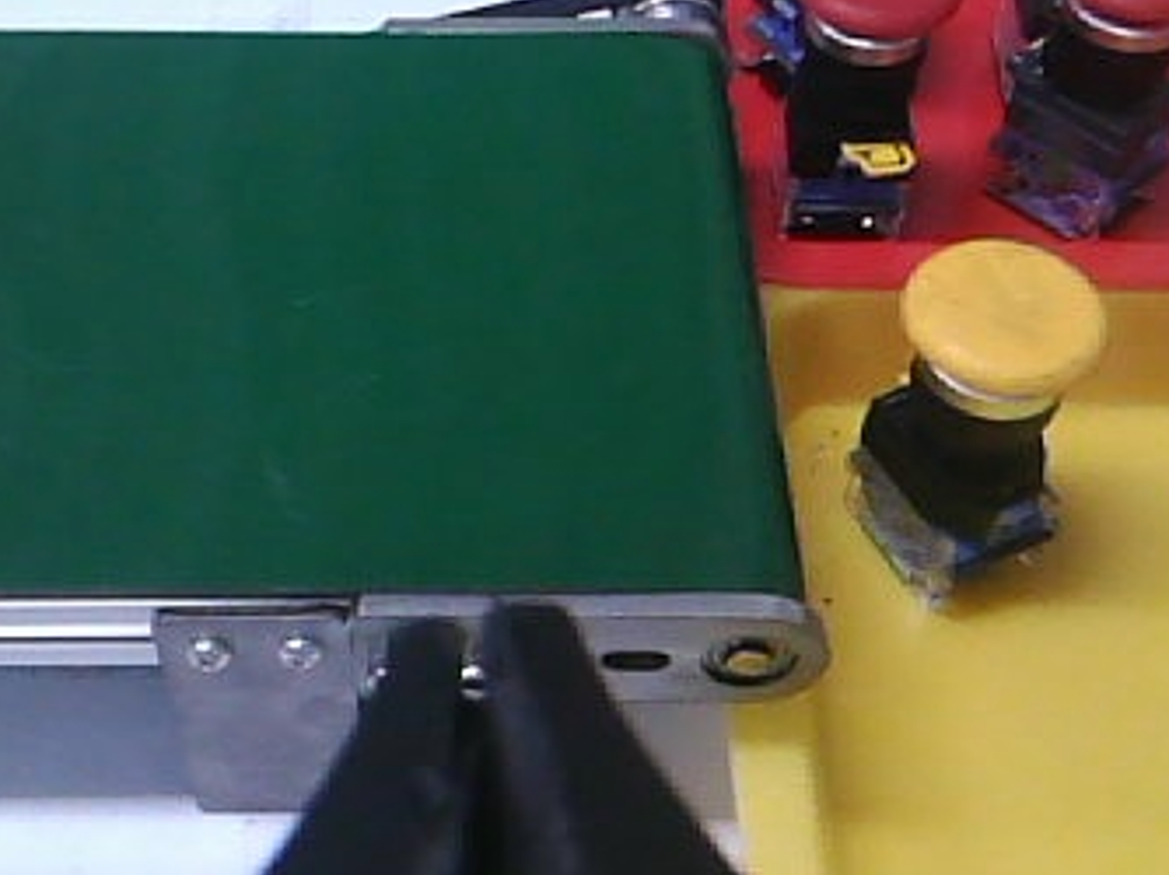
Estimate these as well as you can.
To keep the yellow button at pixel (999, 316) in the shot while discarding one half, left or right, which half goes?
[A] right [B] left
B
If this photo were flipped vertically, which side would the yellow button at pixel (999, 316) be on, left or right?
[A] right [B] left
A
